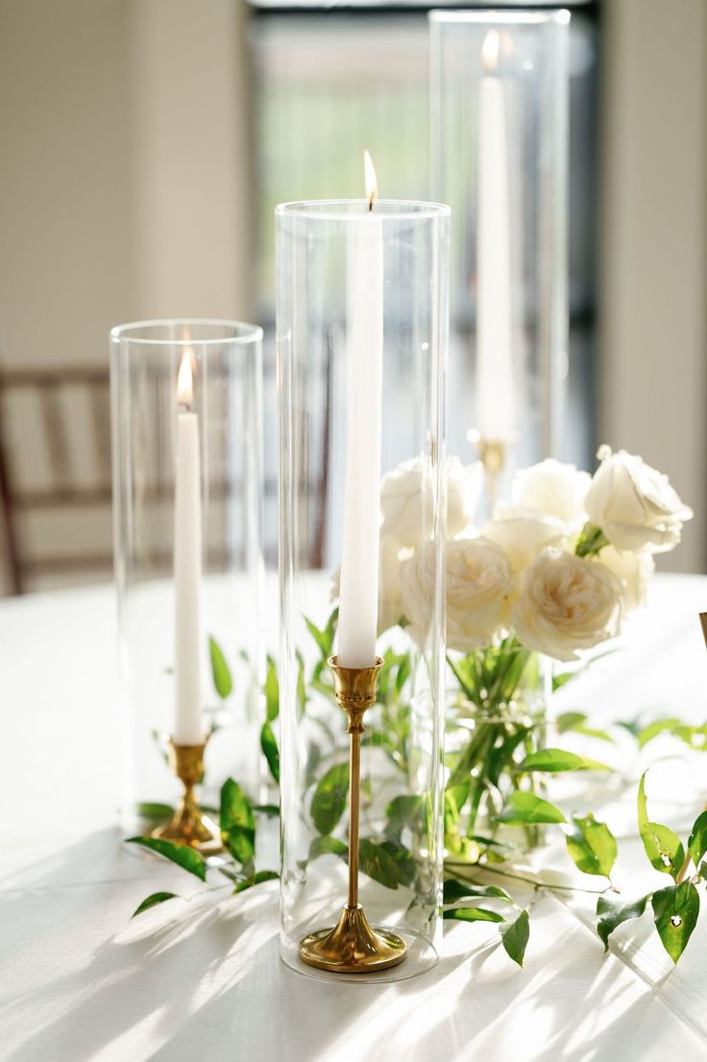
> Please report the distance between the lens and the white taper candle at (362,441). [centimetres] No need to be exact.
103 centimetres
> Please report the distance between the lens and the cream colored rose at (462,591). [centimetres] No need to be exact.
114 centimetres
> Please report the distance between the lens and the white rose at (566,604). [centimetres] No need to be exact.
113 centimetres
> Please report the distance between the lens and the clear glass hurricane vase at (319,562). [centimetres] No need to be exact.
107 centimetres
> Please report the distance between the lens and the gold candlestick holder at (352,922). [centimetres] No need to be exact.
106 centimetres
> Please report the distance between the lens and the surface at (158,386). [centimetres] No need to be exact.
126 centimetres
